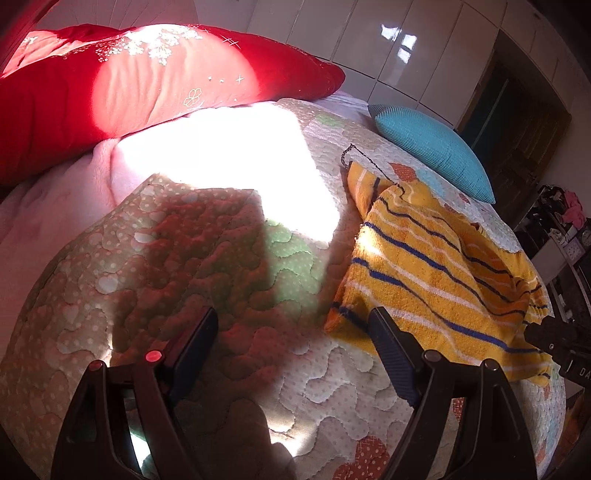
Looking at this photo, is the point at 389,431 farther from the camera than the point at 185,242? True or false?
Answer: false
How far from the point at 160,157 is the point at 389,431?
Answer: 11.8 in
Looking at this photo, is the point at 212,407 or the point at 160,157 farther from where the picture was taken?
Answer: the point at 160,157
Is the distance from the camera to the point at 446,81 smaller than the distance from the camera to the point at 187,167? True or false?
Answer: false
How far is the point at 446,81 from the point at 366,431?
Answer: 90.4 in
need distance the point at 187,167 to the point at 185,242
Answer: 3.9 in
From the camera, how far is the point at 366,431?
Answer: 3.5 in
